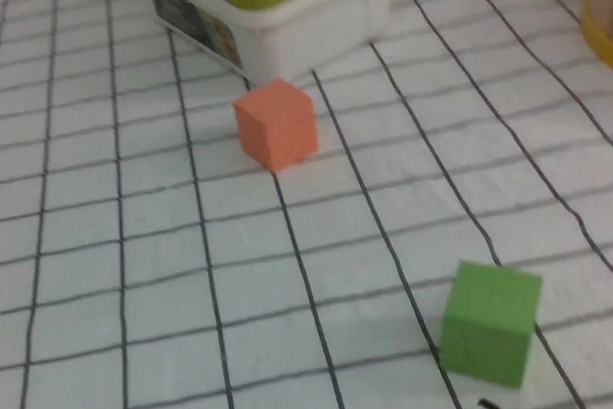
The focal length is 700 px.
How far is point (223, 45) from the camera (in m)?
0.515
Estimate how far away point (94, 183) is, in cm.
46.7
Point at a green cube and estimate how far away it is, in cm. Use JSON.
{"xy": [488, 322], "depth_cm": 29.4}
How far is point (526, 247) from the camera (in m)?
0.376
